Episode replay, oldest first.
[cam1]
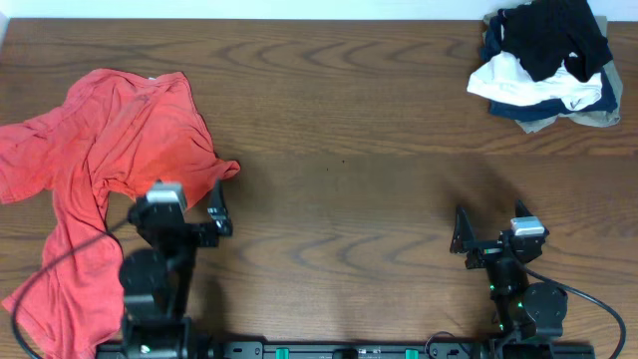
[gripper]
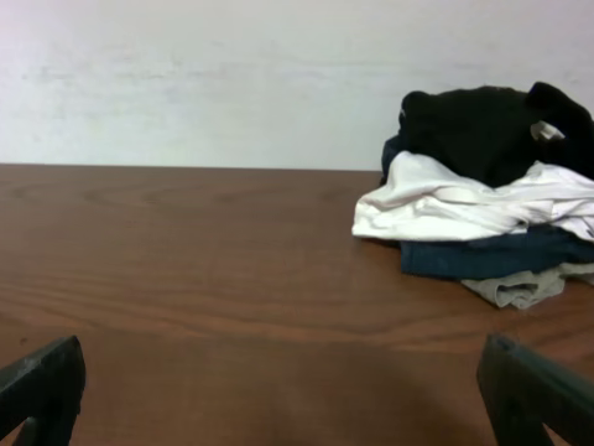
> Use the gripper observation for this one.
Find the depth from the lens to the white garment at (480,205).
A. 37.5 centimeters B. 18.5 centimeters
A
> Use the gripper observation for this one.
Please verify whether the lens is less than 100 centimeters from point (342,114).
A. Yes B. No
A
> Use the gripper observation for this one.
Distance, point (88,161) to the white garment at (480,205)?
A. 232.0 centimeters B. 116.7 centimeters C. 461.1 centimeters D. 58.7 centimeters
D
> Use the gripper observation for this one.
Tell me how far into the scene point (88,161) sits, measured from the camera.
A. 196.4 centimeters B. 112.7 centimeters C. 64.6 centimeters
C
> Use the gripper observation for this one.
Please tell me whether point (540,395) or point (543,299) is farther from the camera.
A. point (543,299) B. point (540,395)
A
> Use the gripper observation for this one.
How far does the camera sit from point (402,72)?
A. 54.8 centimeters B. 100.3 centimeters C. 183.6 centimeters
A
